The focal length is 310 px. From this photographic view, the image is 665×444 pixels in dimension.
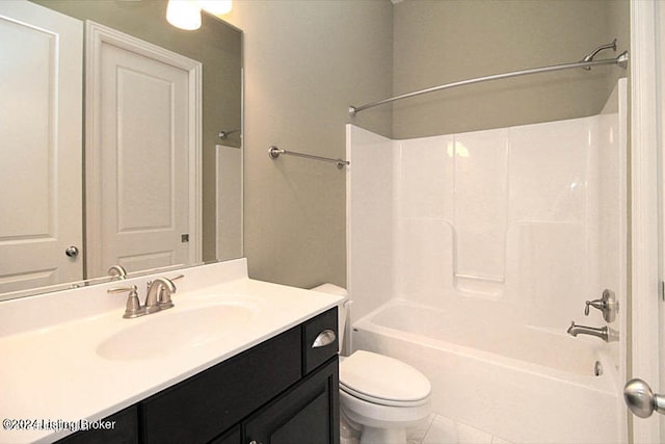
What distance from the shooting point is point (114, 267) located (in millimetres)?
992

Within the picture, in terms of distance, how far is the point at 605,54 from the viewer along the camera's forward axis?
189cm

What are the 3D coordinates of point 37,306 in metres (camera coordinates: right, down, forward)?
(-0.78, 0.22, 0.83)

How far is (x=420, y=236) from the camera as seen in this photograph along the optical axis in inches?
99.0

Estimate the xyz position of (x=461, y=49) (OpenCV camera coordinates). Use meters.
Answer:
(0.98, -1.30, 2.35)

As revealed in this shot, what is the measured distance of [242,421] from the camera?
72 cm

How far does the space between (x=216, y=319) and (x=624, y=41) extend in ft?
6.60

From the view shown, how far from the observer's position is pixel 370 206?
2.29m

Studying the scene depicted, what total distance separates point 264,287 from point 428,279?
1.62 metres

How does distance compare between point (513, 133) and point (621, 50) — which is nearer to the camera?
point (621, 50)

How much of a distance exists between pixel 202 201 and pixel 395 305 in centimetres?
176

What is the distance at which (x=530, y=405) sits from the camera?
5.05ft

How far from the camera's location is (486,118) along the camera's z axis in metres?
2.27

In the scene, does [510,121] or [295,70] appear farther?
[510,121]

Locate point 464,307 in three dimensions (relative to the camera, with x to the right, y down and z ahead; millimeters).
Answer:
(990, 636, 2316)

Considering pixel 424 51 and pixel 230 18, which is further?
pixel 424 51

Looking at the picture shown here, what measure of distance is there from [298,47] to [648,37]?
1.39m

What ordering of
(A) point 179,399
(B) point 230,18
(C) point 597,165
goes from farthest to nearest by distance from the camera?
(C) point 597,165 > (B) point 230,18 > (A) point 179,399

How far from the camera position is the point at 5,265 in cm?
79

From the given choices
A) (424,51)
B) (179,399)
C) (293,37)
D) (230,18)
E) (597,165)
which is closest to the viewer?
(179,399)

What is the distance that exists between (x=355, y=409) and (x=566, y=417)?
1009mm

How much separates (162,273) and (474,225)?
6.76 feet

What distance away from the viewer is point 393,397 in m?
1.29
